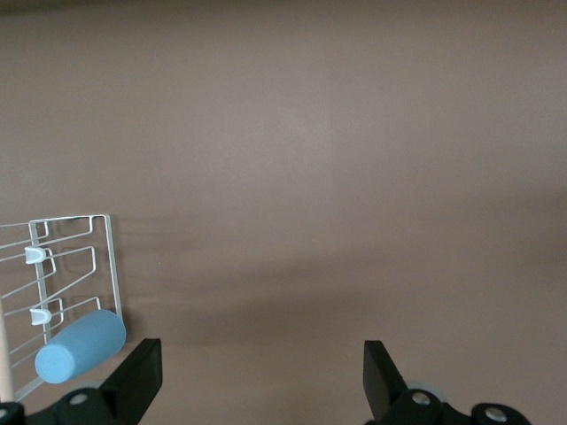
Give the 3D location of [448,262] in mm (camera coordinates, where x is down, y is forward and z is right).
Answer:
(78, 578, 275)

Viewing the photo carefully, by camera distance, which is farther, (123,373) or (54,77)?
(54,77)

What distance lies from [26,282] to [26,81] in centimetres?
34.1

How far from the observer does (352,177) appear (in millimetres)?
568

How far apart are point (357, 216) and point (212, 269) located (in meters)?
0.261

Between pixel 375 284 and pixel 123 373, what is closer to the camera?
pixel 123 373

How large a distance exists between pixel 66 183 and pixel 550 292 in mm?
842

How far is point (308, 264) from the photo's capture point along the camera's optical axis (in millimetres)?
582

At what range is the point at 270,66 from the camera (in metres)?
0.553

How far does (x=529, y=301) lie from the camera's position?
1.911 ft

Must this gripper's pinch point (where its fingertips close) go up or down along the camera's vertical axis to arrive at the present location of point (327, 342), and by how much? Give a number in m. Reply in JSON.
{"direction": "down", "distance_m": 0.156}

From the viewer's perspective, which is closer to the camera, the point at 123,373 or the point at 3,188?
the point at 123,373

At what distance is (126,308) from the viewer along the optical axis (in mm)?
595

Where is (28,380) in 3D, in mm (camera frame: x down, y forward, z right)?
(295, 612, -463)

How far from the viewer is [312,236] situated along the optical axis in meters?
0.578

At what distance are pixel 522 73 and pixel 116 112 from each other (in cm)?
66.3

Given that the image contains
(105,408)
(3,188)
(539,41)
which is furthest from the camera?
(3,188)

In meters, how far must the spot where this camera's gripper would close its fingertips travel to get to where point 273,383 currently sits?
0.496

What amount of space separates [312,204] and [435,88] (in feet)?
0.894

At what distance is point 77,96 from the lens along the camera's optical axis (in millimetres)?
562

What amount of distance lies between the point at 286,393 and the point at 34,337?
450 mm

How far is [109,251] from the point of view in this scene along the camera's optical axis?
1.916 ft

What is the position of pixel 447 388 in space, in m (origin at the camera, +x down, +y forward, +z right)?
(0.302, 0.598, 0.284)

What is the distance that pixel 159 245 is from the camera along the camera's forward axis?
0.583 m

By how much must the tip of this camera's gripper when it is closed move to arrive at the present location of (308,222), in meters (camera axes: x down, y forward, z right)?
(-0.052, 0.411, 0.048)

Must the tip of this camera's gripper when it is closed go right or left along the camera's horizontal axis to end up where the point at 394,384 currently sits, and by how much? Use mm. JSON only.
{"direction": "right", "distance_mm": 47}

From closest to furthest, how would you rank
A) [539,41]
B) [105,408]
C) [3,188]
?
[105,408]
[539,41]
[3,188]
